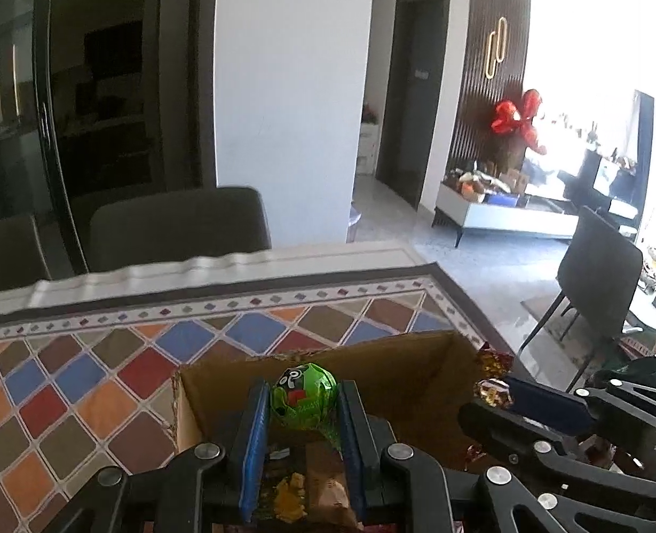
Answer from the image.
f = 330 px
[request] Please report the distance between the lens and pixel (481, 254). Round it.
[reply] about 2.3 metres
[request] Please compute the straight-line distance between pixel (376, 185) and pixel (481, 254). Round it.
[reply] about 1.4 metres
[request] i need the depth for pixel (516, 217)
Round it.
[reply] about 2.4 metres
